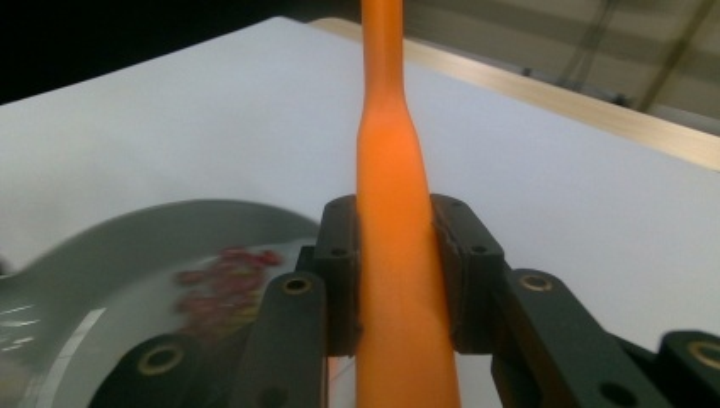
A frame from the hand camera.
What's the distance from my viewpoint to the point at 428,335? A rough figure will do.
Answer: roughly 3 in
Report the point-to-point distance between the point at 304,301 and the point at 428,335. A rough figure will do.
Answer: roughly 1 in
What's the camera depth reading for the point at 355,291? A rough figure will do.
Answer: roughly 3 in
